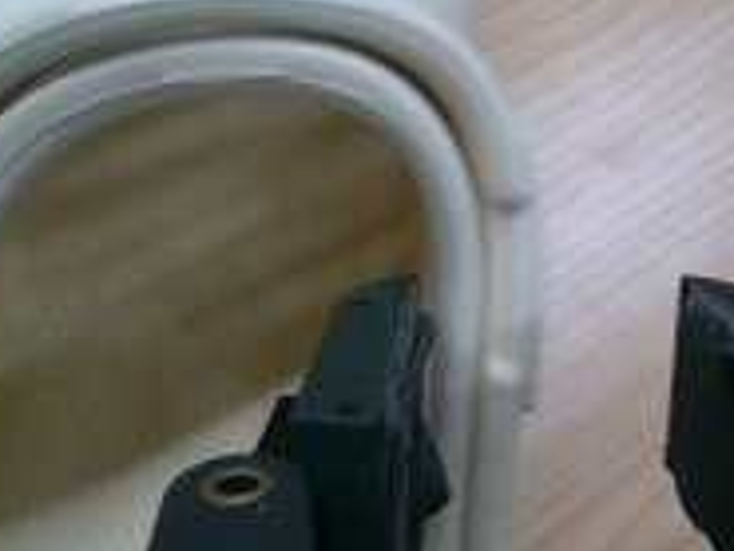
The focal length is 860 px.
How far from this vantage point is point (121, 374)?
0.609 ft

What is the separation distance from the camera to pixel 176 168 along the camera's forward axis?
0.19 m

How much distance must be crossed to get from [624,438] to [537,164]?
69mm

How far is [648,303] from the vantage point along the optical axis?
0.20 meters

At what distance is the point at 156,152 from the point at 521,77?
91mm

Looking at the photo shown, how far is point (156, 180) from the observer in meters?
0.19

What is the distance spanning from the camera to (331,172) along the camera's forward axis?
0.652 ft

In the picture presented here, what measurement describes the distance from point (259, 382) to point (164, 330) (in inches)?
0.90

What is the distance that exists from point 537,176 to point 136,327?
9.8cm

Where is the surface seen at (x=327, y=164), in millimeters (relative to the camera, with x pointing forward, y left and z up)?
(199, 8, 25)

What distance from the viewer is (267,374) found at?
18.7 cm

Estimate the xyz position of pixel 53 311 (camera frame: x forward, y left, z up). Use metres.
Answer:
(0.187, 0.064, -0.008)

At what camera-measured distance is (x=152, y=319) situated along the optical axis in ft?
0.62

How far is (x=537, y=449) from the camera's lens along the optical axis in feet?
0.59

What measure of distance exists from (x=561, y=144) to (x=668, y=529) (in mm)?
95

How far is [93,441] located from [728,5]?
19.5 cm

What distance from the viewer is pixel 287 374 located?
18.7cm

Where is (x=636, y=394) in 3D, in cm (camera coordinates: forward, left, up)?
(18.6, -6.1, -2.7)
